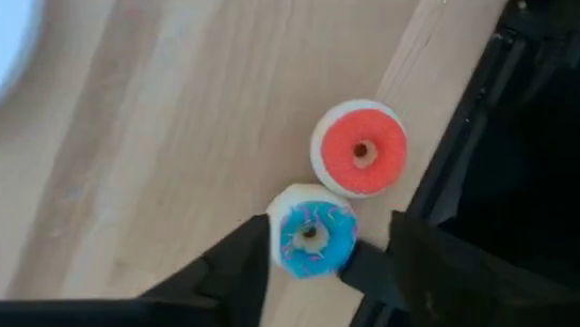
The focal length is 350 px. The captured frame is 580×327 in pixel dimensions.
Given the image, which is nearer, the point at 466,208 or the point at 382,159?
the point at 382,159

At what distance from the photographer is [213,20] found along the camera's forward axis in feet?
0.567

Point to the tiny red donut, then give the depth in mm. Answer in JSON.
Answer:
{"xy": [360, 149], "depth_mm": 171}

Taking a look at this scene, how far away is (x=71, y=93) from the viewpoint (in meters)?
0.177

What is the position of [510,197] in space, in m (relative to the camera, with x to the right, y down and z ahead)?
(0.125, 0.019, 0.192)

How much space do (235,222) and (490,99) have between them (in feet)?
0.504

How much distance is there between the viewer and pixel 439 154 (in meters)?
0.188

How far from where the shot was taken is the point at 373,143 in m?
0.169

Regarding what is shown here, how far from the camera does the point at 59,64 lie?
174 millimetres

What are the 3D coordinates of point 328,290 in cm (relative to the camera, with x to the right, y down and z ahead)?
(2.3, 7.3, 20.0)

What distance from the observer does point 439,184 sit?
7.51 inches

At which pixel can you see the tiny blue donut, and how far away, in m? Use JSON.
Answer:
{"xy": [312, 233], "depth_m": 0.180}

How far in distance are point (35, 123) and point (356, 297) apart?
0.199 metres

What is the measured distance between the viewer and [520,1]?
0.171 meters

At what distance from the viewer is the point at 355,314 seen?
0.203 meters

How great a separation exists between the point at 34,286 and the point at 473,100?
0.264m

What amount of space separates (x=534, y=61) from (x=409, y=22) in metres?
0.065

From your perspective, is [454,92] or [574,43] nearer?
[574,43]
